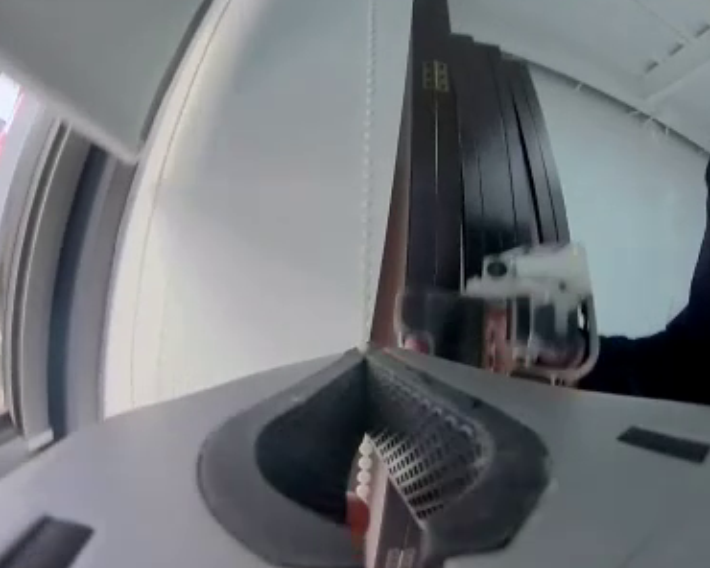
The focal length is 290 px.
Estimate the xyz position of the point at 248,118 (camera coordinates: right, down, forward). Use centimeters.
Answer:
(-10.4, -15.5, 23.6)

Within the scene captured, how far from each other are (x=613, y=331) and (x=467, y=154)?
182.1 centimetres

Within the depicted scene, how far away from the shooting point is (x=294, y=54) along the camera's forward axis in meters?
0.236

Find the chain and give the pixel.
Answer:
(369, 108)

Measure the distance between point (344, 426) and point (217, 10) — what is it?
0.418 meters

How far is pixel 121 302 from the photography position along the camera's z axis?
0.767ft

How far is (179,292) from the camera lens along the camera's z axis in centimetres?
23.9

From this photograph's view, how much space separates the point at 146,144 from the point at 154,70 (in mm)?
75

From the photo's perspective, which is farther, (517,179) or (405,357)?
(517,179)

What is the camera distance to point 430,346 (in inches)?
7.03

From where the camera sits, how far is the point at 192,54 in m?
0.226

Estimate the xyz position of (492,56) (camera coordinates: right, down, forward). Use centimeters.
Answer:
(28.4, -44.2, 43.1)

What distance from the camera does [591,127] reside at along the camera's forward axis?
4.678ft

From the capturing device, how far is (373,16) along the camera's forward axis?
0.788ft

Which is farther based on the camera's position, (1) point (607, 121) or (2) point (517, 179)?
(1) point (607, 121)

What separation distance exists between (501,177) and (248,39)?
0.434m

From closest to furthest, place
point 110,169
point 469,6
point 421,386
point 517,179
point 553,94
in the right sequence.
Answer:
point 421,386 < point 110,169 < point 517,179 < point 469,6 < point 553,94

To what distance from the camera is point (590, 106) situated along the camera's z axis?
1421 millimetres
